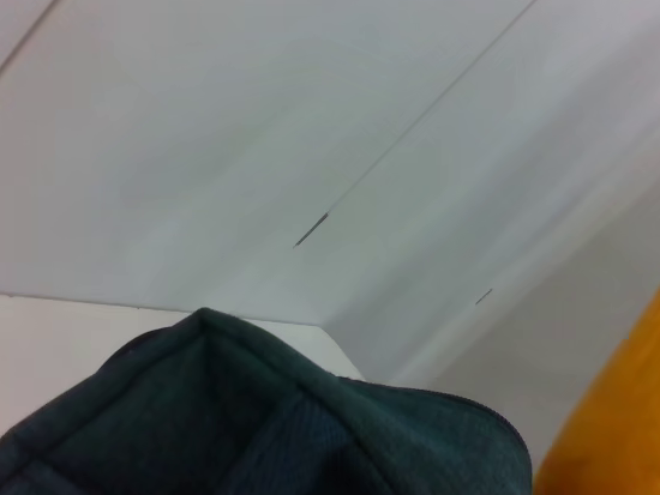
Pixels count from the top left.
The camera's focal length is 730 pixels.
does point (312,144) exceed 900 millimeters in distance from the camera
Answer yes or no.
No
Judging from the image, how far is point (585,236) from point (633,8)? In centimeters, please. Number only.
86.0
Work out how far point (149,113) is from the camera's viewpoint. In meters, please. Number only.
0.440
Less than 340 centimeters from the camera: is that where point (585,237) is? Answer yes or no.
Yes
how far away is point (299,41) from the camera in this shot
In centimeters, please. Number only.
47.6
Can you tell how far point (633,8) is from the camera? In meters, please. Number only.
0.790
